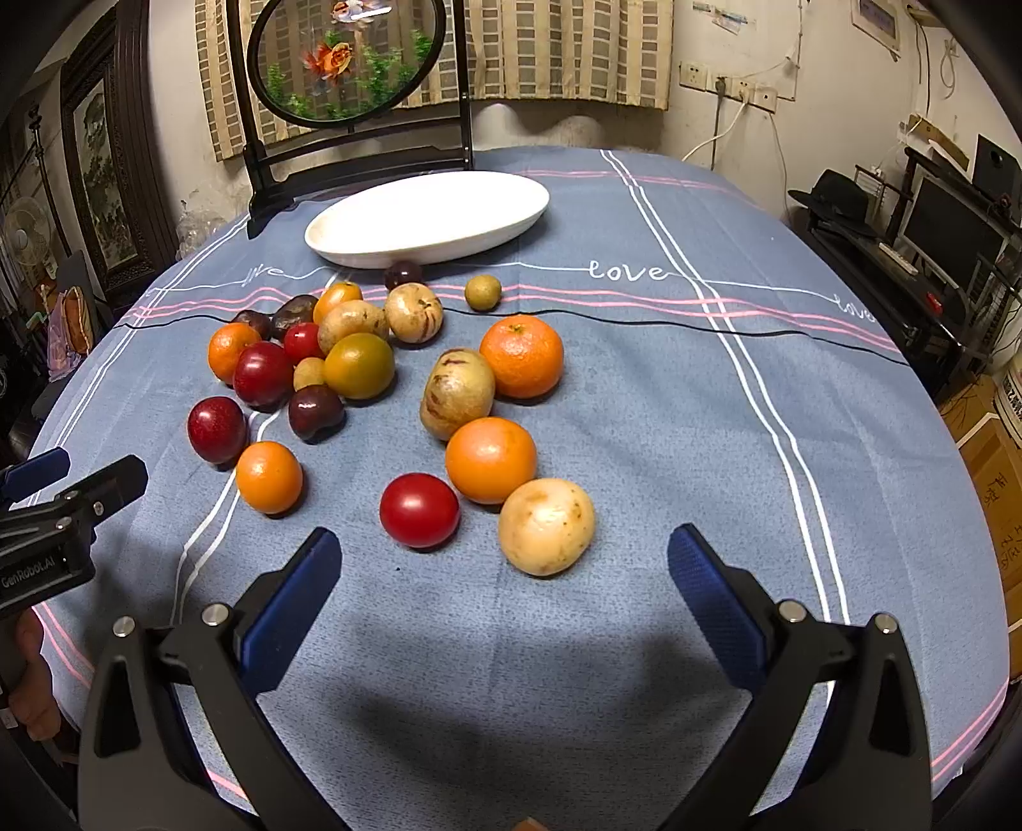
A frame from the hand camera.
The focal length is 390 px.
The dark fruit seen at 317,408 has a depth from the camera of 20 cm.
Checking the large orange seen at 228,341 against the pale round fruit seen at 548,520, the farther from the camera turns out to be the large orange.
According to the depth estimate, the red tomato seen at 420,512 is 15 cm from the camera.
